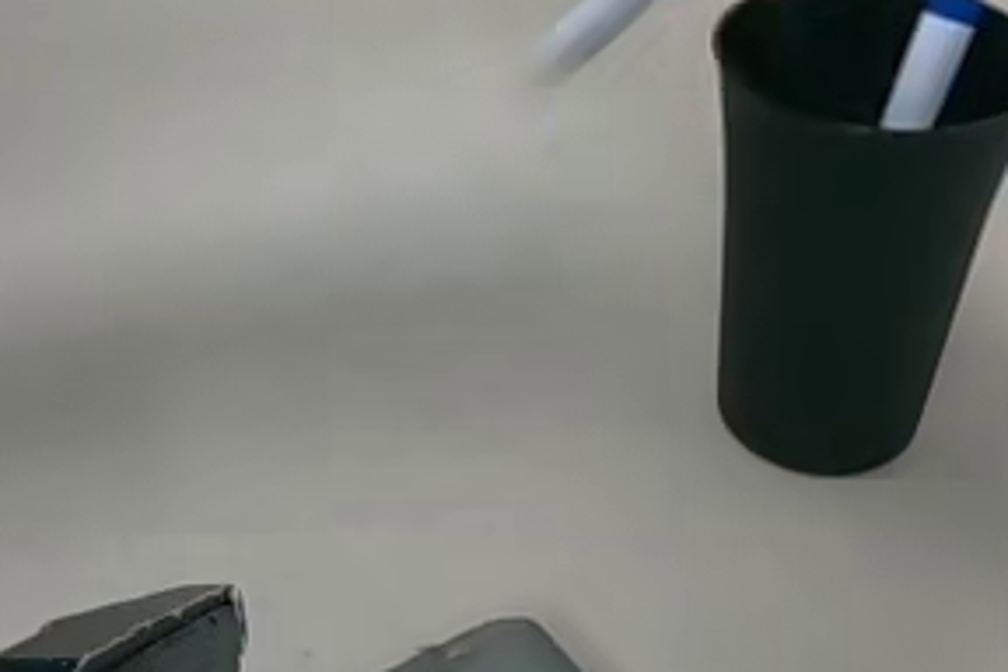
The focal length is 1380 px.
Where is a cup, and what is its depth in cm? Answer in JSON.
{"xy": [848, 250], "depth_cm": 33.1}
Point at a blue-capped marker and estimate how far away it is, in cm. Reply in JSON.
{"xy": [936, 57], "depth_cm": 33.0}
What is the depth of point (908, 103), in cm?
33.3
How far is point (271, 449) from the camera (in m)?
0.375
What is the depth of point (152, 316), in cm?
41.8
